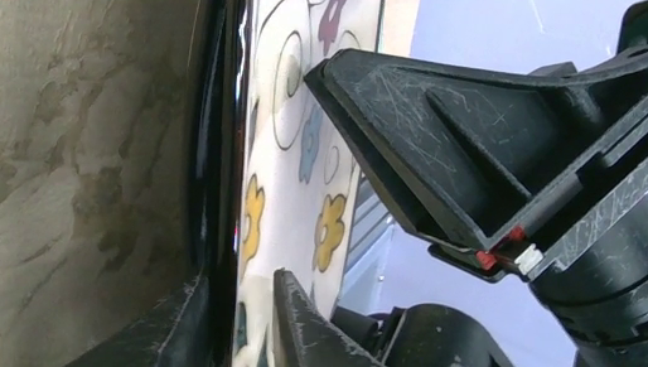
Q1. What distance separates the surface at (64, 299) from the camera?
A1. 190 mm.

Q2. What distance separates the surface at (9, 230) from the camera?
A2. 160 mm.

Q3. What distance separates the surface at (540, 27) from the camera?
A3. 548 mm.

